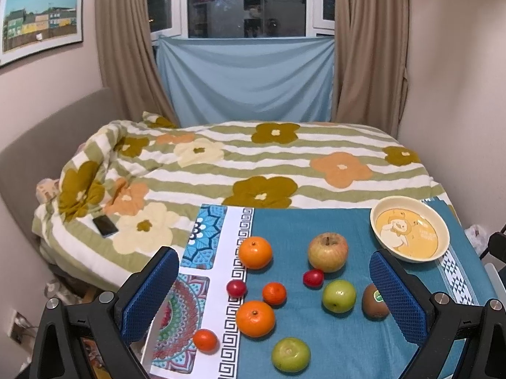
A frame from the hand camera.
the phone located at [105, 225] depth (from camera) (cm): 69.7
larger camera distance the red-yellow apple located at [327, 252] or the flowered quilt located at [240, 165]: flowered quilt
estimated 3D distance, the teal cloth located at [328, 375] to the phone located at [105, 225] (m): 0.881
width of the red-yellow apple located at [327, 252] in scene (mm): 68
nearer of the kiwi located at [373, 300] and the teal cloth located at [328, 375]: teal cloth
